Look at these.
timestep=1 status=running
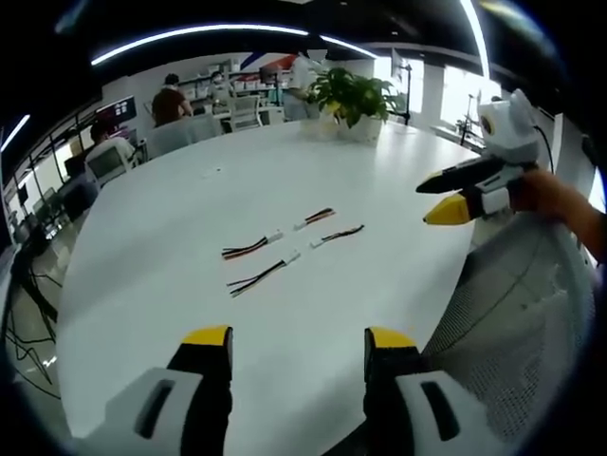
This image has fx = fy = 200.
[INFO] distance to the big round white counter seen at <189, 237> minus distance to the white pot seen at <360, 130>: -40cm
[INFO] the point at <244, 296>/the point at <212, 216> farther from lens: the point at <212, 216>
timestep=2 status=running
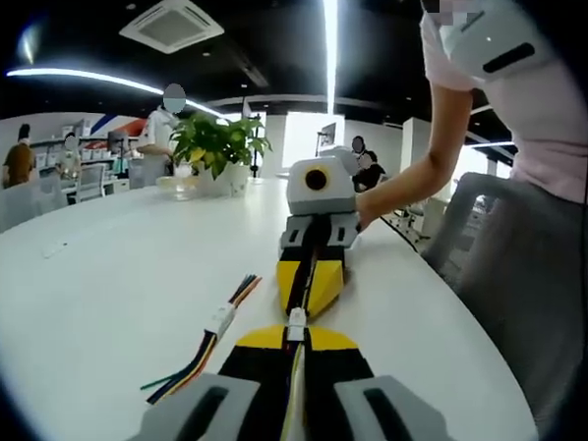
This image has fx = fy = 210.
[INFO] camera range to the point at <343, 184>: 22cm
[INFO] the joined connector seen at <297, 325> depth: 12cm
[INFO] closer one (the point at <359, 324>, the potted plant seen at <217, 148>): the point at <359, 324>
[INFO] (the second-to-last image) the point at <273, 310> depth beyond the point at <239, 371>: 5cm
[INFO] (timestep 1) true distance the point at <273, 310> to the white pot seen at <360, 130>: 76cm
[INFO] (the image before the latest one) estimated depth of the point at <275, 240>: 29cm
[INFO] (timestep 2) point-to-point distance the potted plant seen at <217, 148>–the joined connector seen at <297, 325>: 65cm
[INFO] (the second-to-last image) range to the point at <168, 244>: 28cm
